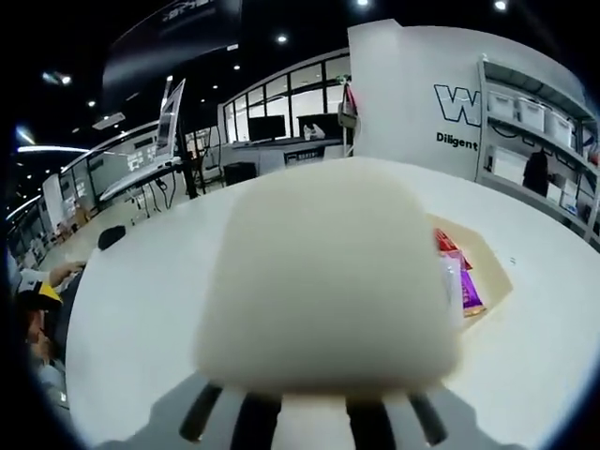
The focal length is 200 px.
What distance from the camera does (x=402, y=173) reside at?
2.051 feet

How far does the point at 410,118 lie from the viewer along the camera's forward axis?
1806 millimetres

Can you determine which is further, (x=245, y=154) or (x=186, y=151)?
(x=245, y=154)

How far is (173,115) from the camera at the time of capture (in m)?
0.375

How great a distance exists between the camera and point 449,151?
173.4 centimetres

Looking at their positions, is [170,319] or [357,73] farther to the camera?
[357,73]

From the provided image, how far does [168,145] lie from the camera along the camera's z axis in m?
0.414

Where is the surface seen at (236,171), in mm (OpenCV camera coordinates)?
(-907, -801, 2190)

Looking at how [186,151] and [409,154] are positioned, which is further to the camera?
[409,154]

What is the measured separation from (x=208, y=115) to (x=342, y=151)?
1.742 metres

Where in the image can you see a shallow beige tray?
(492,282)

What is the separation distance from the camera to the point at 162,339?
132 mm

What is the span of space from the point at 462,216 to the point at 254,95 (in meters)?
5.572

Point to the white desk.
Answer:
(140, 282)

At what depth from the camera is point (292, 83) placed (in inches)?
125.85

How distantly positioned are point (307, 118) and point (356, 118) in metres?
1.197

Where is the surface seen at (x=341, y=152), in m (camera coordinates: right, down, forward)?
(0.387, -1.076, 2.333)

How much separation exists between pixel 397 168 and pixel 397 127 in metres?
1.716

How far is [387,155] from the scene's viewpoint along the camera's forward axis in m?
2.148
